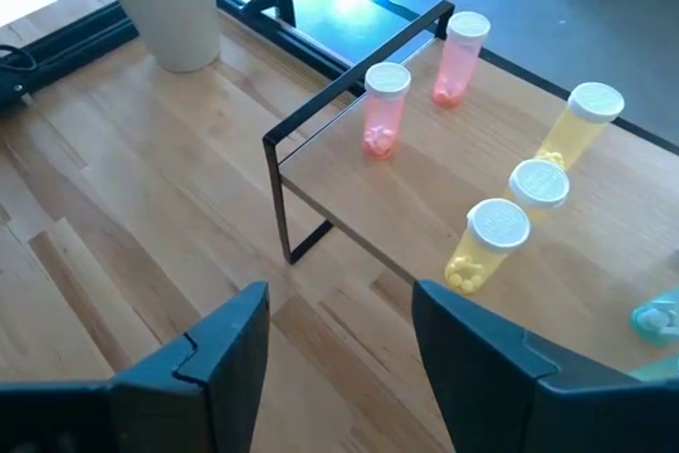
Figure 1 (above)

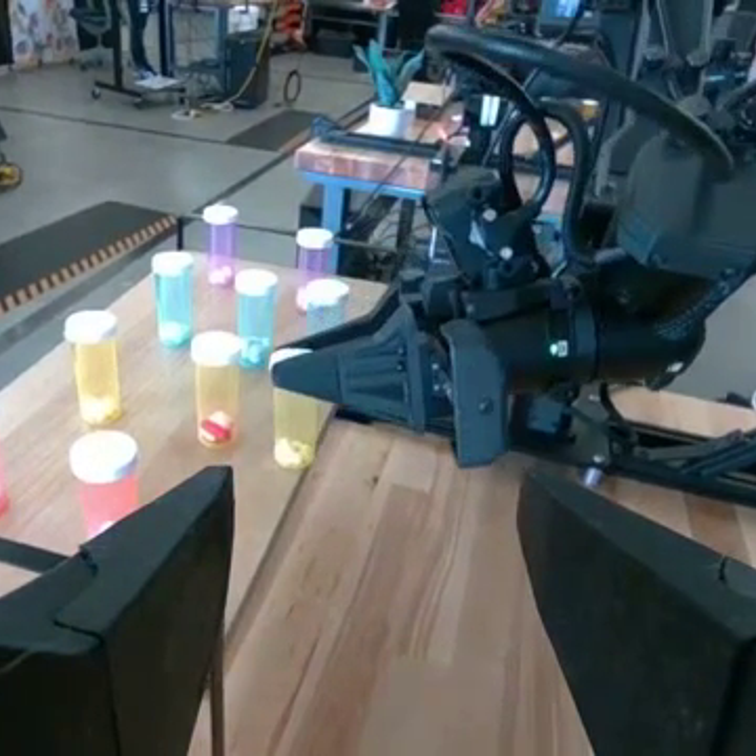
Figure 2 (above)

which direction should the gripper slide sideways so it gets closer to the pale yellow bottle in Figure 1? right
